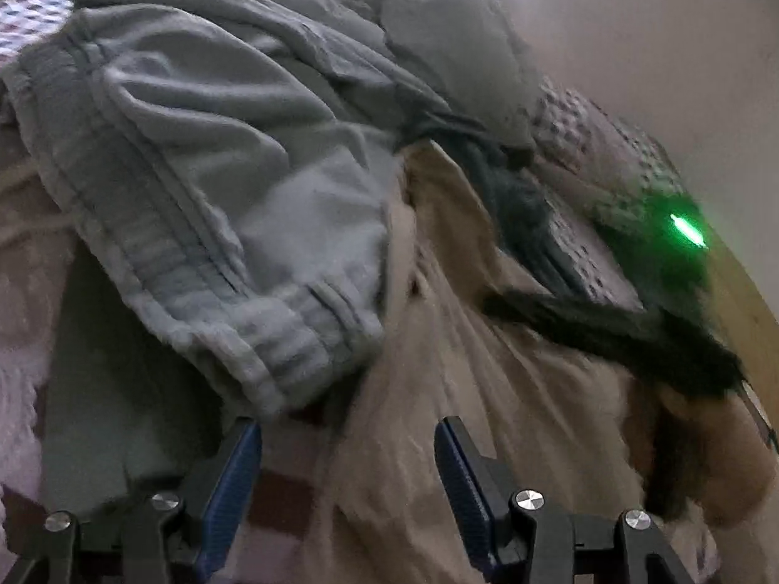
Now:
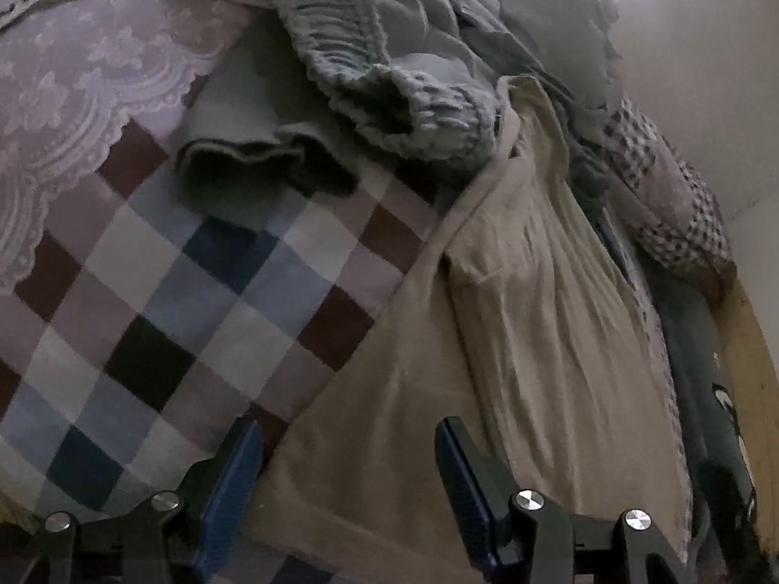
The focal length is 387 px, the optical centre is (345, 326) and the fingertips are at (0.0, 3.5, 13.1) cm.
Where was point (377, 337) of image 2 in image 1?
out of view
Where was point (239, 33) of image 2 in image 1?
[65, 278]
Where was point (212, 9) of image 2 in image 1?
[29, 260]
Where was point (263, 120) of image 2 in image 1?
[114, 429]
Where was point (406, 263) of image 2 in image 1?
[301, 527]
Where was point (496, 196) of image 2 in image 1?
[393, 390]
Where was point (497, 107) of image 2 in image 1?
[382, 246]
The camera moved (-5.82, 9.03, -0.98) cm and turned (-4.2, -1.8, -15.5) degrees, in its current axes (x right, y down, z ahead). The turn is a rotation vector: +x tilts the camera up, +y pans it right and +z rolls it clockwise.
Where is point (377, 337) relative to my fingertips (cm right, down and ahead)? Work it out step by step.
Same point in image 1: out of view, so can't triangulate
Estimated depth ≈ 14.7 cm
Right of the camera = (x - centre x) · depth / focal length = (377 - 345) · 14.7 / 387 = 1.2 cm
Down from the camera = (y - centre y) · depth / focal length = (337 - 326) · 14.7 / 387 = 0.4 cm
From the fingertips = (right, down, depth) - fingertips = (1.2, 0.4, 14.7) - (0.0, 3.5, 13.1) = (1.2, -3.1, 1.6) cm
Between the fingers? no
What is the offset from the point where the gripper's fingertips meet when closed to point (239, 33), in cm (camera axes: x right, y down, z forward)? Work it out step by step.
Same point in image 1: (65, 278)
Lens distortion: too large to triangulate
Estimated depth ≈ 15.2 cm
Right of the camera ≈ -5.5 cm
Down from the camera ≈ -15.2 cm
From the fingertips = (right, down, depth) - fingertips = (-5.5, -15.2, 15.2) - (0.0, 3.5, 13.1) = (-5.5, -18.7, 2.1) cm
Between the fingers? no
